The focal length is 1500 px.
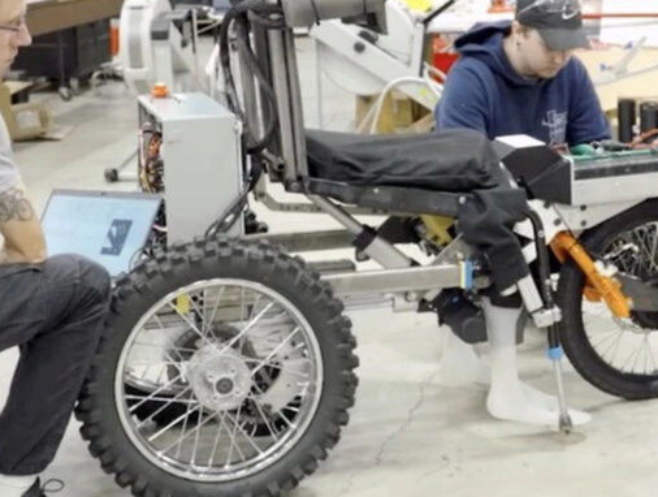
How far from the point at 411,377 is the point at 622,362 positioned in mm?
581

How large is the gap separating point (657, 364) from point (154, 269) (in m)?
1.56

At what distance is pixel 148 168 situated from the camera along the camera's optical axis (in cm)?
377

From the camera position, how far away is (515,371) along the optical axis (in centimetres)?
368

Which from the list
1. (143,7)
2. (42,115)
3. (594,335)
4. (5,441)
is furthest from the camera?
(42,115)

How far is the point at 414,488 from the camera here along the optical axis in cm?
342

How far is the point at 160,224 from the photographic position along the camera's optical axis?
11.8 ft

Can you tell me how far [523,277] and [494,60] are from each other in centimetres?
75

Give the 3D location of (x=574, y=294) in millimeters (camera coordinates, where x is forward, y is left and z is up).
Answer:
(3702, -608, -115)

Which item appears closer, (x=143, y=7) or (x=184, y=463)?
(x=184, y=463)

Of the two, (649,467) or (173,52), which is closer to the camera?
(649,467)

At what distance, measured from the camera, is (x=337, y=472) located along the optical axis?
11.6 feet

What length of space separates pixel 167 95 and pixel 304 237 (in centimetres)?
49

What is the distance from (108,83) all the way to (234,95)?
277 inches

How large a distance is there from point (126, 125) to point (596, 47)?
3.14 metres

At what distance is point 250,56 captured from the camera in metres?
3.50

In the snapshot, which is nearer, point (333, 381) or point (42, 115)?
point (333, 381)

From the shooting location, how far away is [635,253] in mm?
3822

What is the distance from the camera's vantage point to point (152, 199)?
3.55 meters

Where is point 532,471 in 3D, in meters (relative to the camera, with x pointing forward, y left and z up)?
(3.46, -0.47, -0.51)

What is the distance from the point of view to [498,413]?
12.2ft

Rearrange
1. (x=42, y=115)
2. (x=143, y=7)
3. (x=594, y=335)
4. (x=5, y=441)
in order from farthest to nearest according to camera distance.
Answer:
(x=42, y=115), (x=143, y=7), (x=594, y=335), (x=5, y=441)

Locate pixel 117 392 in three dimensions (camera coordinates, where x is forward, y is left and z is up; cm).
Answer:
(320, 44, -30)
